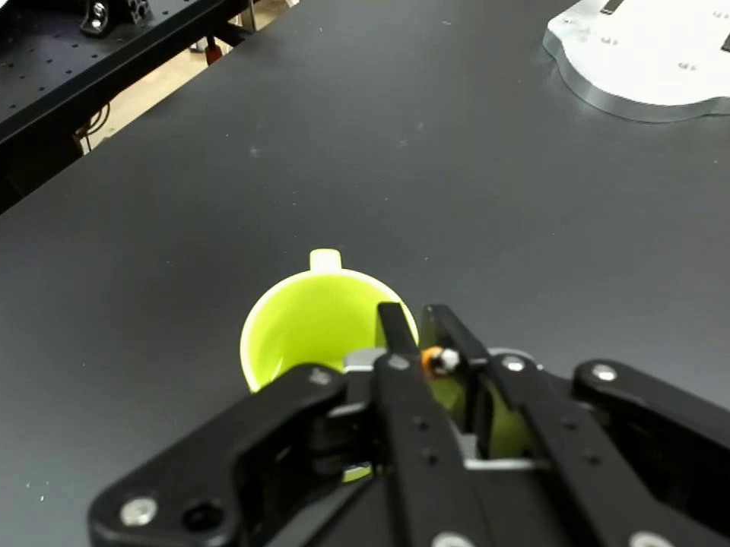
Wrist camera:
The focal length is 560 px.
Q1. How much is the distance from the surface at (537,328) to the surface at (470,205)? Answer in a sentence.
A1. I'd say 11.5 centimetres.

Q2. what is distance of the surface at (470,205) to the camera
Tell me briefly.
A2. 44.8 centimetres, roughly.

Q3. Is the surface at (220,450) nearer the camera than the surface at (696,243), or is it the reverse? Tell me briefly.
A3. The surface at (220,450), I think.

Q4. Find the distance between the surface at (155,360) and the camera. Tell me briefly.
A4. Looks like 36.1 centimetres.

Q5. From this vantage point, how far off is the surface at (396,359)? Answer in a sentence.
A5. The depth is 13.0 centimetres.

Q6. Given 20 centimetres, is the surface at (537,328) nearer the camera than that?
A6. No

